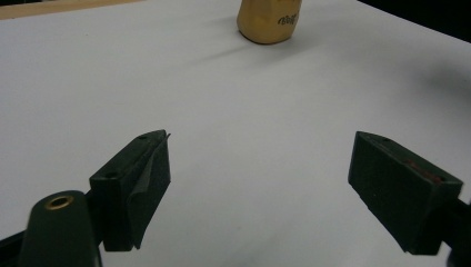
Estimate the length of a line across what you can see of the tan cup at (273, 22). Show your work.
Actual span ≈ 8.1 cm
Opposite edges: (237, 22), (297, 22)
Apparent span = 297 − 237 = 60 px
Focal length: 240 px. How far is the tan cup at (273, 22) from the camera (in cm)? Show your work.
Distance from the camera = focal length × actual span / apparent span = 240 × 8.1 / 60 = 32.4 cm
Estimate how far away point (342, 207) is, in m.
0.175
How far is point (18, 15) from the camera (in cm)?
33.4
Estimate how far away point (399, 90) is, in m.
0.296
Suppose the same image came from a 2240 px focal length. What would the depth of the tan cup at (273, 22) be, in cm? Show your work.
Distance from the camera = focal length × actual span / apparent span = 2240 × 8.1 / 60 = 302.4 cm
